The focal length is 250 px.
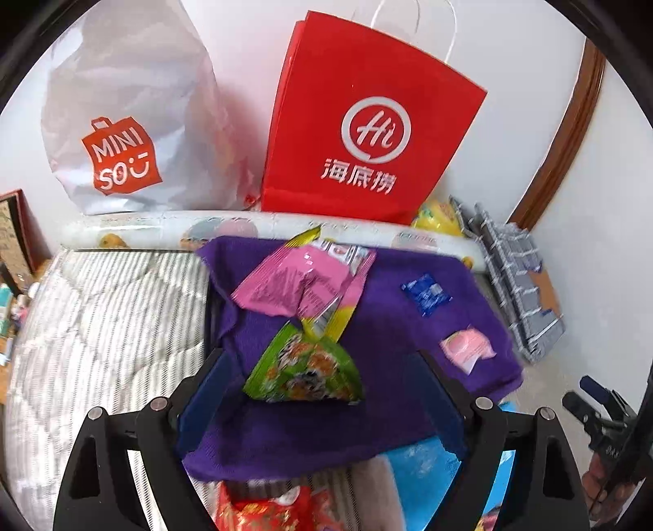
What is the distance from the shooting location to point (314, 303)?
0.680 ft

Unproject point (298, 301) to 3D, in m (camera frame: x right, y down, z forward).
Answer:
(-0.020, 0.014, 0.208)

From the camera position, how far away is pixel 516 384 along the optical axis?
8.20 inches

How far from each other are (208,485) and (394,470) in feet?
0.422

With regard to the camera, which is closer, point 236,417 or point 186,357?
point 236,417

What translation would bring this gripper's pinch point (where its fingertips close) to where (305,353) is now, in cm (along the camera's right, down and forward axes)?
(-1.1, 1.2, 3.2)

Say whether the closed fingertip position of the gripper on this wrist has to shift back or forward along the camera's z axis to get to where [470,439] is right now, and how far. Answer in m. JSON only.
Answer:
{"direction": "back", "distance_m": 0.074}

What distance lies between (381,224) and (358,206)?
0.133ft

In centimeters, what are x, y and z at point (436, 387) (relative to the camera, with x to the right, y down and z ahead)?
(4.2, 3.9, 8.1)

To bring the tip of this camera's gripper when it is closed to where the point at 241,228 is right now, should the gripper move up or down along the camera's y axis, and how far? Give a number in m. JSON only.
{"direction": "up", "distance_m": 0.091}

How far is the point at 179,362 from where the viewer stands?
0.585ft

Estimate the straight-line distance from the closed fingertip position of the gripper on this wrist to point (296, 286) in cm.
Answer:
8.0

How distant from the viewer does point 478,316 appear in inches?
11.35

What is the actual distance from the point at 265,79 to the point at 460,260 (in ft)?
1.273

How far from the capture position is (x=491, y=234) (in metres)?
0.355

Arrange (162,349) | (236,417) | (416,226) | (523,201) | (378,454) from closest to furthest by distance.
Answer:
(378,454) < (236,417) < (162,349) < (416,226) < (523,201)

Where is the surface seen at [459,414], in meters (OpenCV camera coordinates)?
(0.044, 0.042, 0.064)

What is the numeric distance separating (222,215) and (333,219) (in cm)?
12.5

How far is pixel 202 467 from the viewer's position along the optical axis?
10.9 cm

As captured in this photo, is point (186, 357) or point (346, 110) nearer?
point (186, 357)

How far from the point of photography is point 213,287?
0.199 metres

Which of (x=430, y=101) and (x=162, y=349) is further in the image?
(x=430, y=101)

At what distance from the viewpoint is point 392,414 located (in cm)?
19.3

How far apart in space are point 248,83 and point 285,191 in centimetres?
17.8

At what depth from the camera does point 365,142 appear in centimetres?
25.5

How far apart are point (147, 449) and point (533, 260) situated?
67.1 cm

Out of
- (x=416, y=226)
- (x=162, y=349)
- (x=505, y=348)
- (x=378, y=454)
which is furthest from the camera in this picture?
(x=416, y=226)
